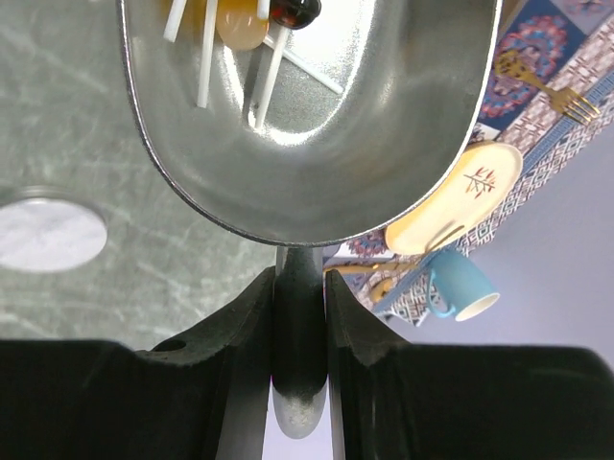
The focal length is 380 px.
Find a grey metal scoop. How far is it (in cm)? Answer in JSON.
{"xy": [336, 167], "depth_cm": 11.4}
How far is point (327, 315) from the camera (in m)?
0.094
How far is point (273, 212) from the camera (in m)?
0.106
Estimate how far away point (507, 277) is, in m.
0.667
